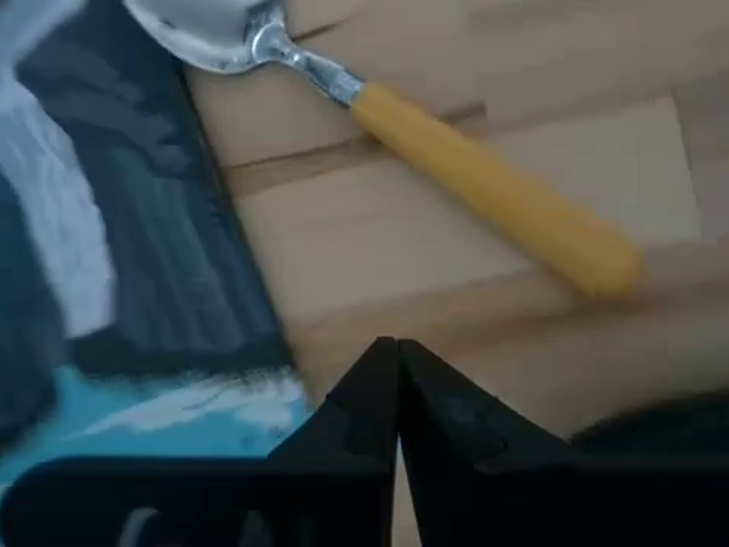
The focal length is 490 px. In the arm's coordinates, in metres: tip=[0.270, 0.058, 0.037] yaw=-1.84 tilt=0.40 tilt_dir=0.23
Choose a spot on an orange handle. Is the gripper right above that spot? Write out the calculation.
Orange handle: pixel (556, 228)
Spot straight below the gripper: (416, 340)
Error right in the picture ≈ 0.040 m
Error up in the picture ≈ 0.033 m
Picture right, in the arm's axes = (cos(yaw), sin(yaw)) = (cos(-1.84), sin(-1.84)) = (-0.266, -0.964)
Picture up, in the arm's axes = (-sin(yaw), cos(yaw)) = (0.964, -0.266)
Move = error right × picture right + error up × picture up = 0.040 × (-0.266, -0.964) + 0.033 × (0.964, -0.266) = (0.021, -0.047) m
Goal = tip + move = (0.270, 0.058) + (0.021, -0.047) = (0.291, 0.011) m
Length of the move = √(0.021² + (-0.047)²) = 0.051 m
Lined up (within 0.02 m)? 0.051 ≥ 0.02, so no
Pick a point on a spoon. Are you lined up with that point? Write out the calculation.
Spoon: pixel (225, 35)
Spot straight below the gripper: (416, 340)
Error right in the picture ≈ -0.061 m
Error up in the picture ≈ 0.097 m
Picture right, in the arm's axes = (cos(yaw), sin(yaw)) = (cos(-1.84), sin(-1.84)) = (-0.266, -0.964)
Picture up, in the arm's axes = (-sin(yaw), cos(yaw)) = (0.964, -0.266)
Move = error right × picture right + error up × picture up = -0.061 × (-0.266, -0.964) + 0.097 × (0.964, -0.266) = (0.110, 0.033) m
Goal = tip + move = (0.270, 0.058) + (0.110, 0.033) = (0.380, 0.091) m
Length of the move = √(0.110² + 0.033²) = 0.115 m
Lined up (within 0.02 m)? 0.115 ≥ 0.02, so no
